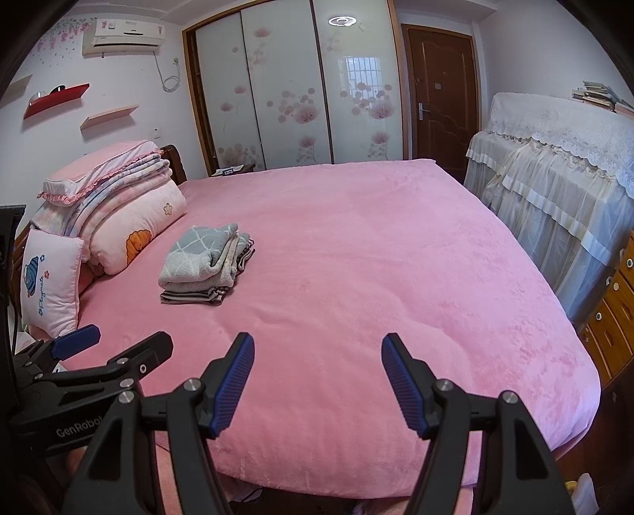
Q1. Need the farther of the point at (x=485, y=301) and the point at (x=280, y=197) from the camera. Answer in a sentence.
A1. That's the point at (x=280, y=197).

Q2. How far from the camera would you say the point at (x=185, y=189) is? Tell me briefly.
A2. About 160.0 cm.

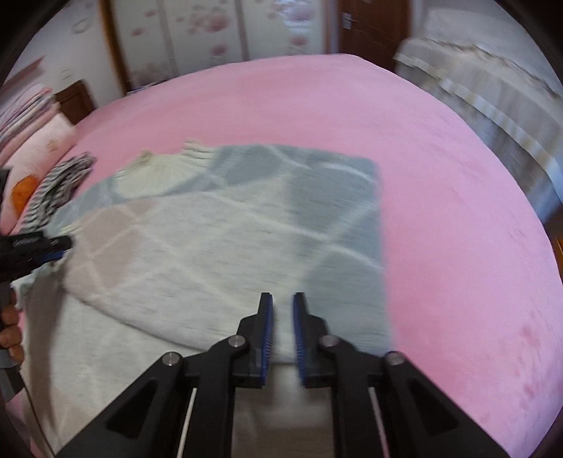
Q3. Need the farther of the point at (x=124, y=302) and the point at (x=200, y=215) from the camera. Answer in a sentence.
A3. That's the point at (x=200, y=215).

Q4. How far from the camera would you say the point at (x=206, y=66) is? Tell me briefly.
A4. About 138.6 cm.

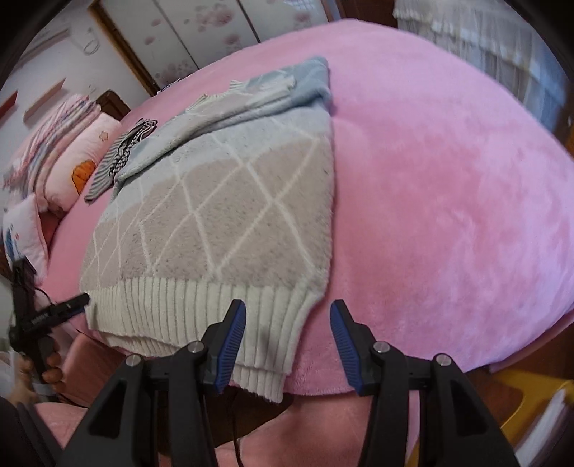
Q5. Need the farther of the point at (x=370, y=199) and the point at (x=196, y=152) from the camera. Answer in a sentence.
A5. That's the point at (x=196, y=152).

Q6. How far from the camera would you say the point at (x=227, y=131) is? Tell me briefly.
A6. About 25.5 cm.

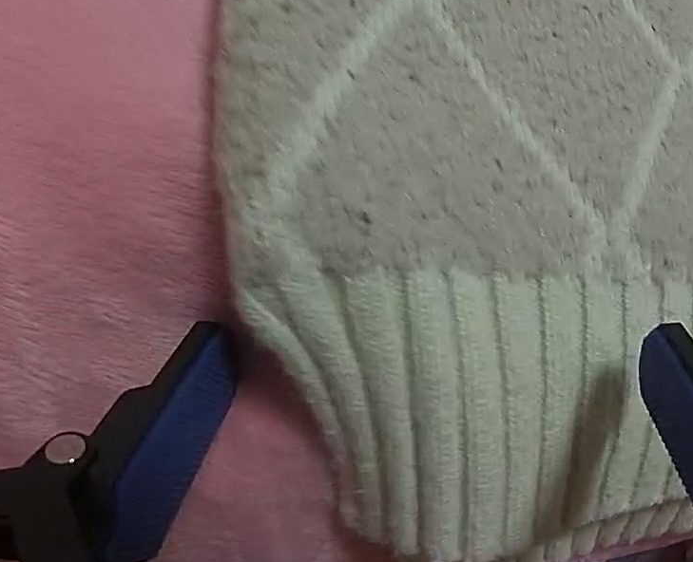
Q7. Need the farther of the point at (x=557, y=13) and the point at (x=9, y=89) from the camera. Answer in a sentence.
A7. That's the point at (x=557, y=13).

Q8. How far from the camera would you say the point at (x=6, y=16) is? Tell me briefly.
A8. About 9.9 cm.

